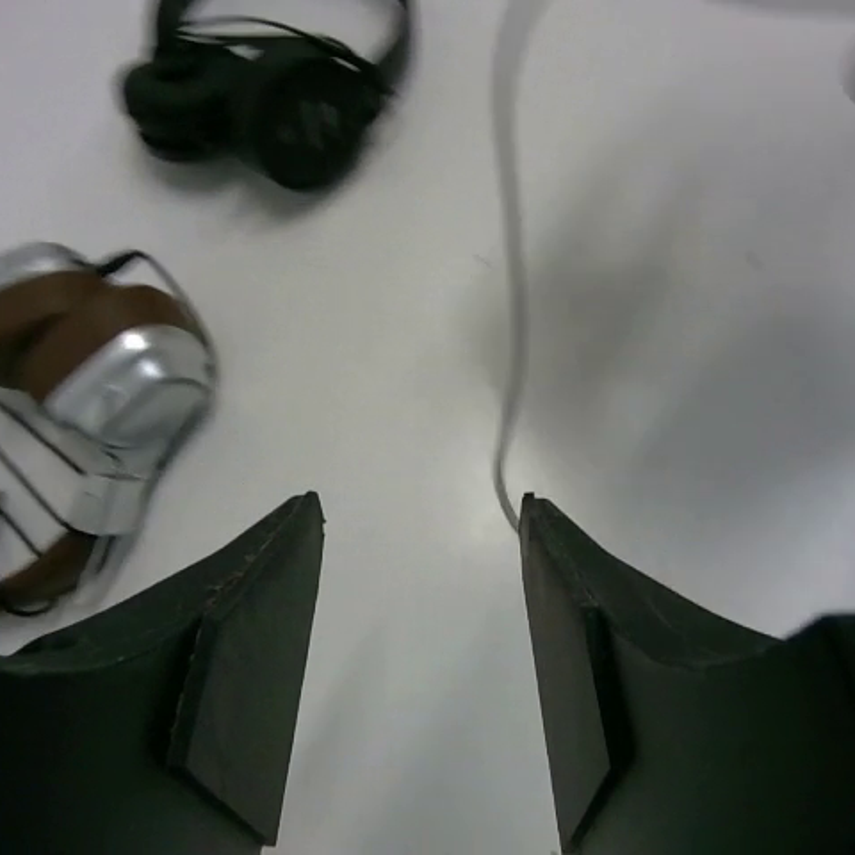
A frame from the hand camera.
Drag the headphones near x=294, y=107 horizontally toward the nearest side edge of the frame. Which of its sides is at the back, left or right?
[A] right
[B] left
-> [A] right
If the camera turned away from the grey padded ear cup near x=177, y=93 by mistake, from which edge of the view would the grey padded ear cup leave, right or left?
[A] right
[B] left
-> [B] left
